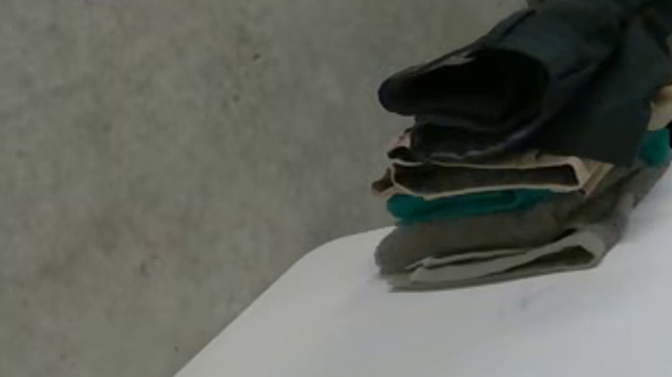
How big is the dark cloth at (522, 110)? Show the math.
Actual span ≈ 21.2 cm
Edge pixels: (421, 158), (666, 44)
Apparent span = sqrt((666 - 421)^2 + (158 - 44)^2) = 270 px
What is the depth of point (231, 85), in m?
0.952
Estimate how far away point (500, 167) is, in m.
0.608
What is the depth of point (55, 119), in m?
0.752
